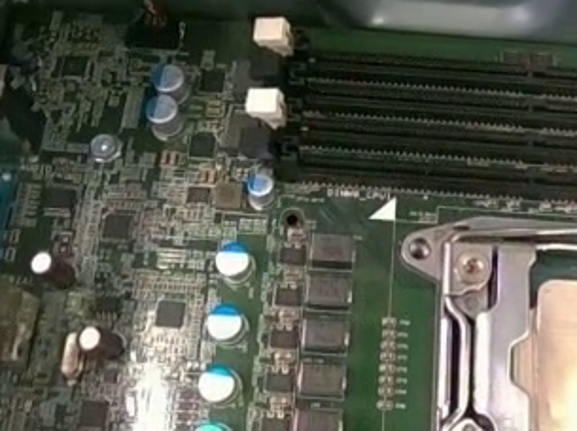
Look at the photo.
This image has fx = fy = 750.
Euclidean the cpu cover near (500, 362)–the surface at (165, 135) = 0.10 m.
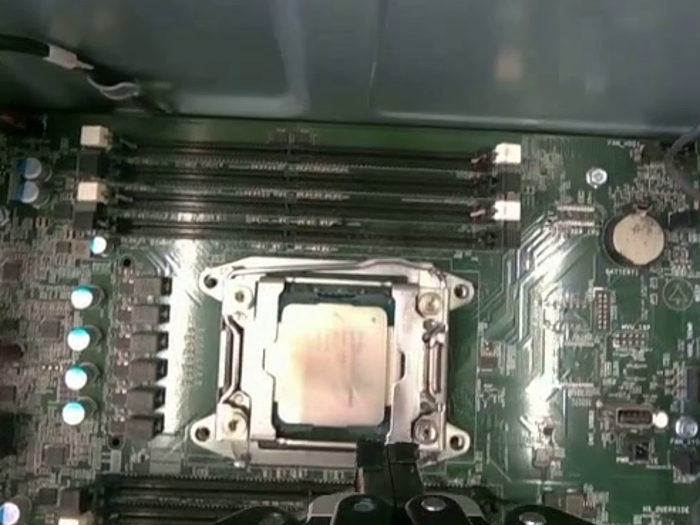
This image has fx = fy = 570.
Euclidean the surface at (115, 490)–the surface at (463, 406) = 0.13 m.
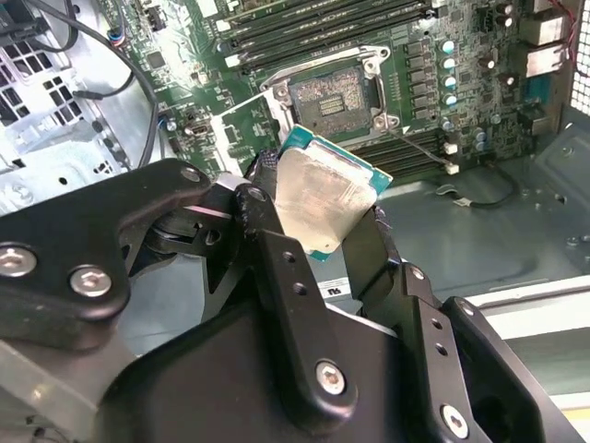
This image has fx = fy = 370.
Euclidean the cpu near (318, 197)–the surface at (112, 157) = 0.18 m.
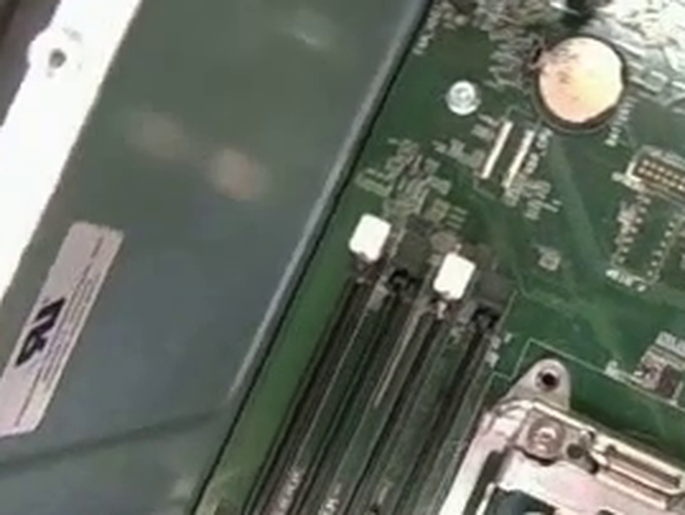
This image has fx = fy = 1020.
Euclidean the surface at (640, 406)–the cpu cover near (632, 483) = 0.02 m.
